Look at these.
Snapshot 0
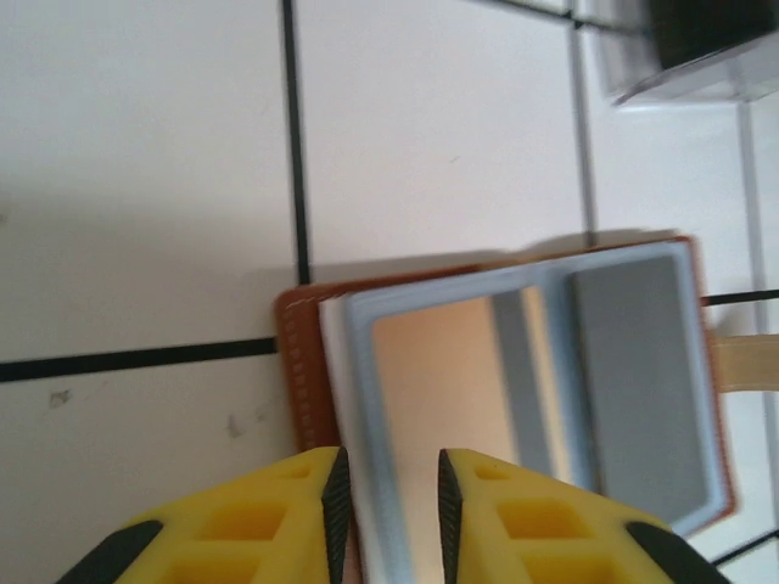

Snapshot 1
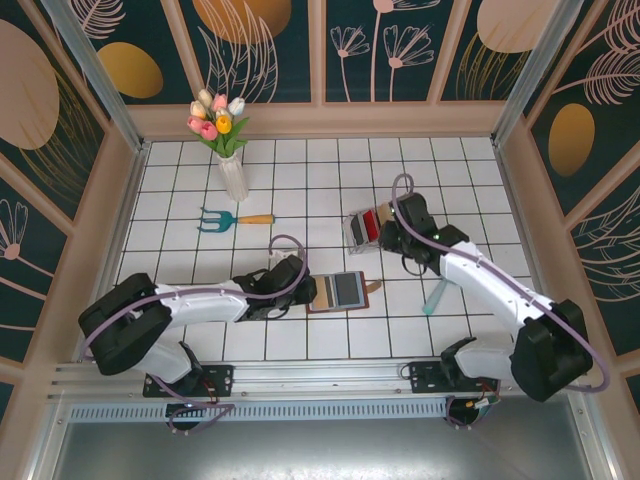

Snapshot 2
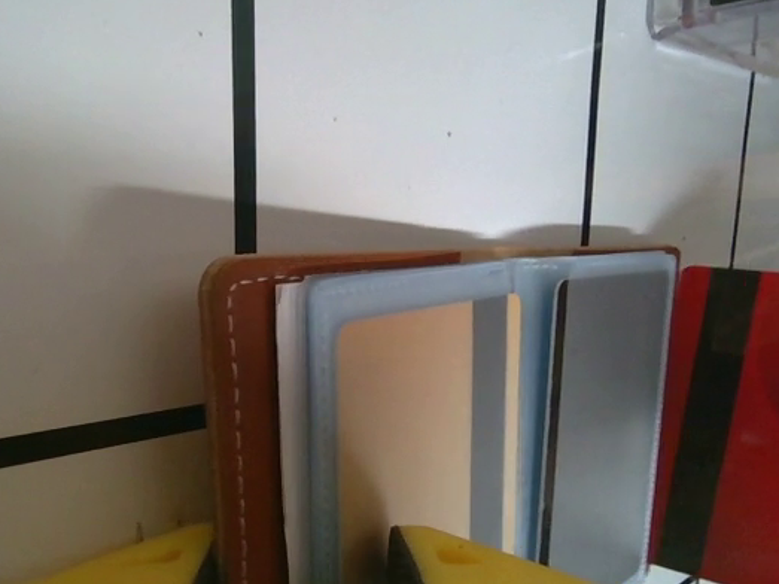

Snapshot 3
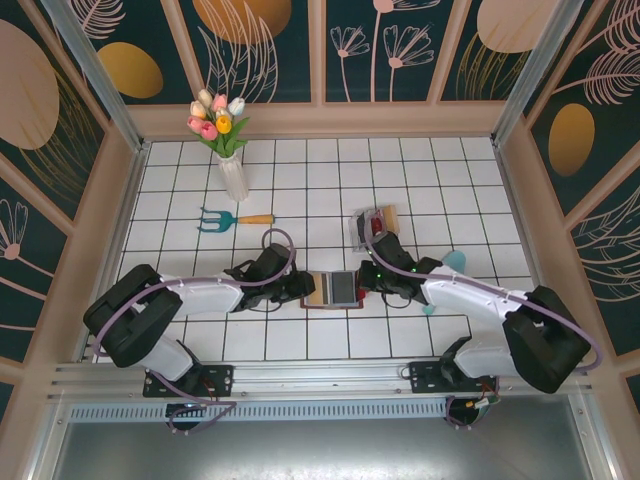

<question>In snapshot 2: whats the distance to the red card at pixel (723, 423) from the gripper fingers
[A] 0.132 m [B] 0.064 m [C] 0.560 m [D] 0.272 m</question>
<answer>A</answer>
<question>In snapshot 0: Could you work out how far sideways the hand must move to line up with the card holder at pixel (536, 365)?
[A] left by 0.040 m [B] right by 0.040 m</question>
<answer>B</answer>
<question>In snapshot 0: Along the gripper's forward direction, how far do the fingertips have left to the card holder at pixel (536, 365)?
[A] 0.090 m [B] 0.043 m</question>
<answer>B</answer>
